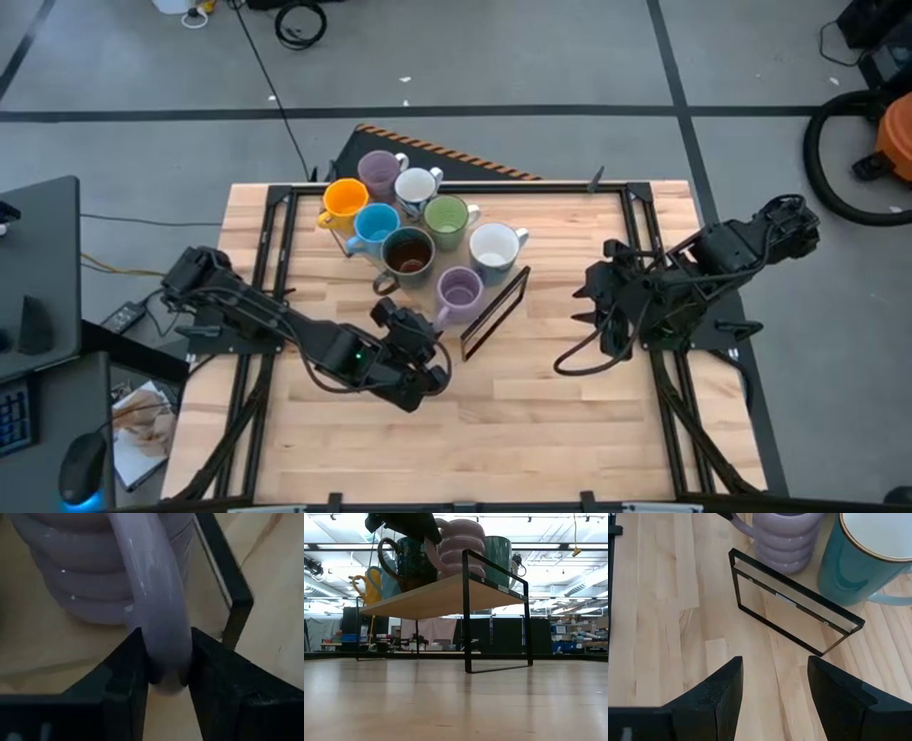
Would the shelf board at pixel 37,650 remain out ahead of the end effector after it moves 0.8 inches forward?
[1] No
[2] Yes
[2] Yes
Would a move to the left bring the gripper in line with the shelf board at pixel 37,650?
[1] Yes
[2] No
[1] Yes
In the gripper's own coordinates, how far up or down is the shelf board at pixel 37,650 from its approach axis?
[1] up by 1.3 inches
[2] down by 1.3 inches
[2] down by 1.3 inches
